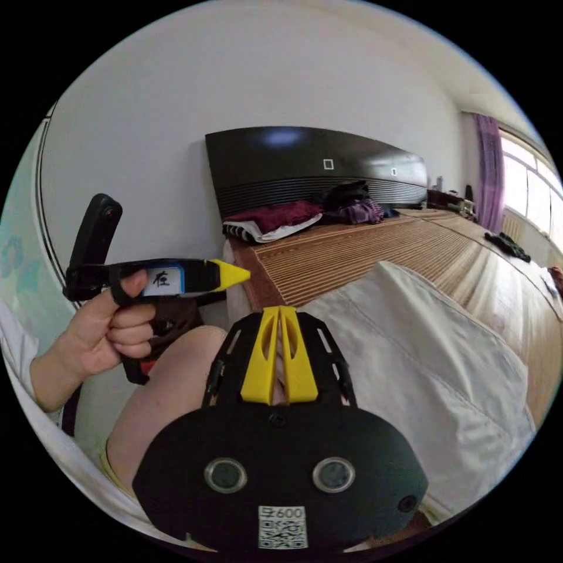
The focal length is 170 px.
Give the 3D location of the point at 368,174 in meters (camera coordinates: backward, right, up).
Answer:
(-1.215, 0.840, 1.073)

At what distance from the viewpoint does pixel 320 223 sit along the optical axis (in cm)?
88.8

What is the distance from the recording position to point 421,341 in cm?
22.0

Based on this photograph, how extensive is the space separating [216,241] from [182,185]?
1.773 feet

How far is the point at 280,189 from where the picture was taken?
1088 millimetres

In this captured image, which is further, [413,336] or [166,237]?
[166,237]

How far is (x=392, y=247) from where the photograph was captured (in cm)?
55.6

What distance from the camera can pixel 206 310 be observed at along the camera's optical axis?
5.201 ft

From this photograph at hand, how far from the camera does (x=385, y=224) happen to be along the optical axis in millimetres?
790

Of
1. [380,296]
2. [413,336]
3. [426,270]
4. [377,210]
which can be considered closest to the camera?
[413,336]

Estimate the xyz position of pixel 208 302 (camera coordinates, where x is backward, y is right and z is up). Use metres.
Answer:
(-1.653, -0.726, -0.140)

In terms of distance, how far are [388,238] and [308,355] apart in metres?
0.781

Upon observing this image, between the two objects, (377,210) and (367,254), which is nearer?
(367,254)

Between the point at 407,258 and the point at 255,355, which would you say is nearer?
the point at 255,355

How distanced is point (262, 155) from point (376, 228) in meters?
0.906

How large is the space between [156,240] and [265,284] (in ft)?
4.041

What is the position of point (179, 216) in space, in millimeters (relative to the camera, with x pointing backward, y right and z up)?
(-1105, -776, 569)

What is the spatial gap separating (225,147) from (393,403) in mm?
1413

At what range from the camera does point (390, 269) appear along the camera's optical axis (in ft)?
1.206

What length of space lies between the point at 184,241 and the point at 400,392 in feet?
4.995

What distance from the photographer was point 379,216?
2.749ft

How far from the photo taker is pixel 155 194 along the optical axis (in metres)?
0.939

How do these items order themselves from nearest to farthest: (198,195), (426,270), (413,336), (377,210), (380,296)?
(413,336) → (380,296) → (426,270) → (377,210) → (198,195)
